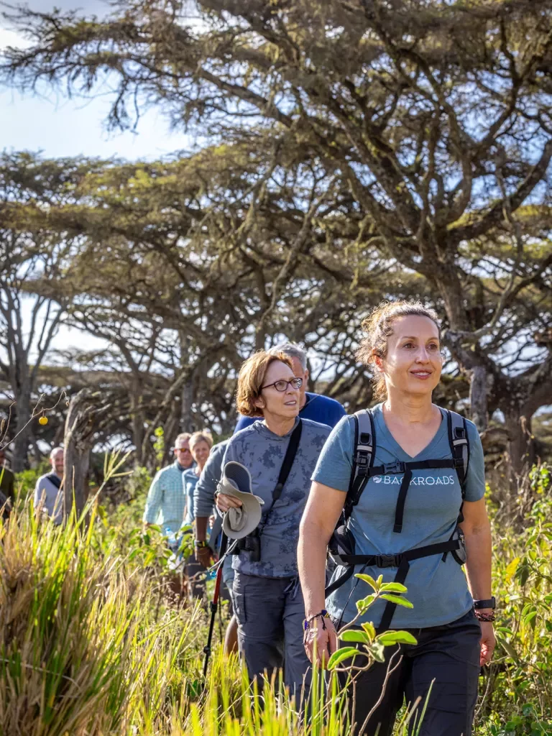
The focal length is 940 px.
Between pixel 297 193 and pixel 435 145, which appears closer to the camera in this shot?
pixel 435 145

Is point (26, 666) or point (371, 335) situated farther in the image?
point (371, 335)

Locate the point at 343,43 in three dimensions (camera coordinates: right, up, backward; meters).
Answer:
(0.80, 3.86, -11.20)

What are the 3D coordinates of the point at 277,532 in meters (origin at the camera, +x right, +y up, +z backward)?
(0.01, -0.72, -4.13)

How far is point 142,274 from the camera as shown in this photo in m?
20.5

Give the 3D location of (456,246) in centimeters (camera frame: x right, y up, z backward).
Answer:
(256, 173, -1342)

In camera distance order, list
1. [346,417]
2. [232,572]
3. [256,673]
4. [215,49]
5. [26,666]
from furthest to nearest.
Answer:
[215,49]
[232,572]
[256,673]
[346,417]
[26,666]

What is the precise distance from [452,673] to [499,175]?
986 centimetres

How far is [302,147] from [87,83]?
3.29 meters

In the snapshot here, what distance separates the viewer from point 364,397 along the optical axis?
23.7 metres

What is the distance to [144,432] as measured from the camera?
88.5 feet

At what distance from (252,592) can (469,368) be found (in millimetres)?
8882

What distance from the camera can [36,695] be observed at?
246 cm

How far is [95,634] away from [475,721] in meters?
2.38

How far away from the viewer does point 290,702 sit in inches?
93.0

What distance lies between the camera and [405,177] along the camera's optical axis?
1315cm

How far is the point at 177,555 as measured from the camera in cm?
600

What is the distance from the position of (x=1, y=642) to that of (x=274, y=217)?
15.5 metres

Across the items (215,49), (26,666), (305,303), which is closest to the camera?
(26,666)

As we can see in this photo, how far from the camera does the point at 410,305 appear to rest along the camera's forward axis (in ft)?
10.8

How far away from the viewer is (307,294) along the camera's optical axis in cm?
2206

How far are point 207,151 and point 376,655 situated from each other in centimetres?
1461

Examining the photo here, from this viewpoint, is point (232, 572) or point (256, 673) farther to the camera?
point (232, 572)
